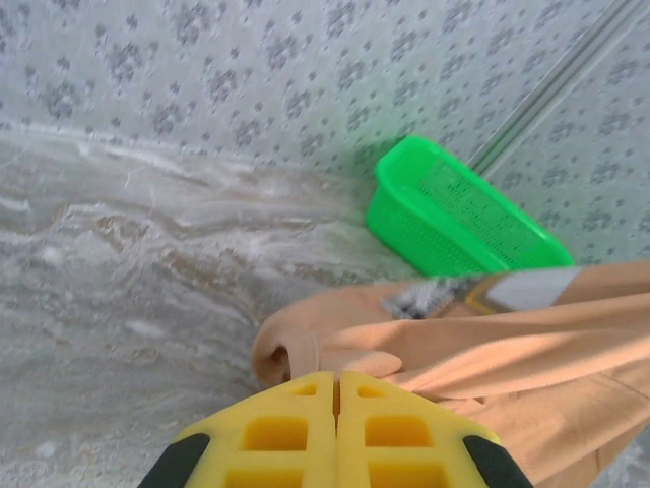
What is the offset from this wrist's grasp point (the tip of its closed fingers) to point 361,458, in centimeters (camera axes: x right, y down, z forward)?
(0.3, -0.4, -3.5)

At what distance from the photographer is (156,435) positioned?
313 millimetres

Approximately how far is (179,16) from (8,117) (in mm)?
224

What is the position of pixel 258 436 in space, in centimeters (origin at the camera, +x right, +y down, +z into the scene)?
(-1.3, 3.4, 7.1)

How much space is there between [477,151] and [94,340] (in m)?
0.804

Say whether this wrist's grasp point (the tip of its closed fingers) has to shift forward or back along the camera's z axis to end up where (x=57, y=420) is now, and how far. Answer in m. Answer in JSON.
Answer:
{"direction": "forward", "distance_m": 0.195}

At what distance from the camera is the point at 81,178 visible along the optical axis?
0.437 m

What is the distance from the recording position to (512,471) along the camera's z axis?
0.178ft

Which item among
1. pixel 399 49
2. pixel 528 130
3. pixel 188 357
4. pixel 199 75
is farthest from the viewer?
pixel 528 130

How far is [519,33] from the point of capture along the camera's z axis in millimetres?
644

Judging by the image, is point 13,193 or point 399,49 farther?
point 399,49

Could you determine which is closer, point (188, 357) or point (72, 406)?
point (72, 406)

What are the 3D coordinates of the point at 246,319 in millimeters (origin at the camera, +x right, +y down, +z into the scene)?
(-89, 79, 422)

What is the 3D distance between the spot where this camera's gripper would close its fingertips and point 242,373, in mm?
313

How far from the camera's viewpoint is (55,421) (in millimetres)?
287

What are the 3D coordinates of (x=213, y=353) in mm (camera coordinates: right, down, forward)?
(-111, 104, 380)

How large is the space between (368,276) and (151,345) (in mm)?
301

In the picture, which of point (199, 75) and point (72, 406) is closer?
point (72, 406)

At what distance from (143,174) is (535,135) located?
29.03 inches

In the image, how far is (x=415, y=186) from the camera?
78.4cm

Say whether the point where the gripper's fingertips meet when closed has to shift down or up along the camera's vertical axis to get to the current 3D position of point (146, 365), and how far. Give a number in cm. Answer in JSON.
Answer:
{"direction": "down", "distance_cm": 7.0}

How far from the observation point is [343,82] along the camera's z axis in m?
0.587

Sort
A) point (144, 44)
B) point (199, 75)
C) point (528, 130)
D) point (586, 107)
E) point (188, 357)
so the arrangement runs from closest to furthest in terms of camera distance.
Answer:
point (188, 357), point (144, 44), point (199, 75), point (586, 107), point (528, 130)

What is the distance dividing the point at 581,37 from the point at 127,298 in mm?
841

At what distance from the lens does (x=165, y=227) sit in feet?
1.473

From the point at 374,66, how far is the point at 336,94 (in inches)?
2.66

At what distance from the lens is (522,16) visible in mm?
620
